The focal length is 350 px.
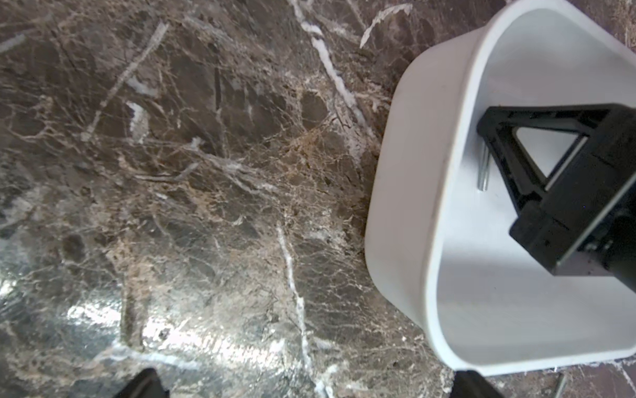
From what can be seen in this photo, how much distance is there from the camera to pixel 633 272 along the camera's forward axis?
140mm

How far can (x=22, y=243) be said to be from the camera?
13.2 centimetres

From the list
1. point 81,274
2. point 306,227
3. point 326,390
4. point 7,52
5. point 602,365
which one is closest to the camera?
point 7,52

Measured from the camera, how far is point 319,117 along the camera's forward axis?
0.595ft

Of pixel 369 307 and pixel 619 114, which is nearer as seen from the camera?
pixel 619 114

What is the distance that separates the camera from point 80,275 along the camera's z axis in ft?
0.47

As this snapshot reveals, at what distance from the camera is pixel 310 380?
206 millimetres

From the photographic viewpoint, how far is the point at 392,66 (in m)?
0.20

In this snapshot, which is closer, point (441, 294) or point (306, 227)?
point (306, 227)

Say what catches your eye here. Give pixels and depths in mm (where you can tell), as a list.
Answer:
- box (405, 201)
- desk (89, 147): 137 mm

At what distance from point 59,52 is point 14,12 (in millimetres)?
17

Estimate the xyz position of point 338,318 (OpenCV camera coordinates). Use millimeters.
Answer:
(12, 65, 209)

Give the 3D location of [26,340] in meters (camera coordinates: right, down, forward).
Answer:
(-0.116, 0.052, 0.138)

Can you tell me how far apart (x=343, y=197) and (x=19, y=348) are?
0.15m

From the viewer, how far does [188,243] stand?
161 mm

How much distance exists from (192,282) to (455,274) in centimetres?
16.5

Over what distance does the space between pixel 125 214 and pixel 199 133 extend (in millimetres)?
44

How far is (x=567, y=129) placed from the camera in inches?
6.83
